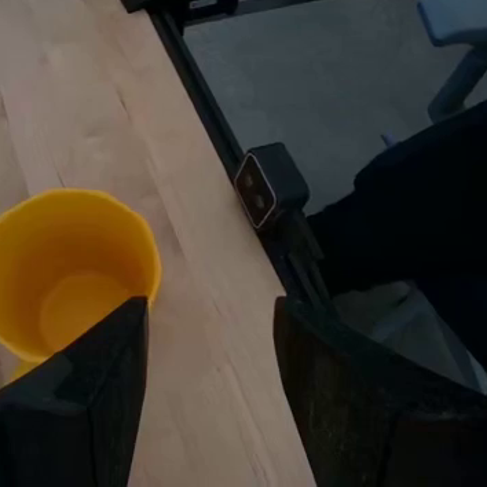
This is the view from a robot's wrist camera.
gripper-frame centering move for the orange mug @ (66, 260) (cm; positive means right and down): -8, 5
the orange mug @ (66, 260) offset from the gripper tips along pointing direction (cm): 16
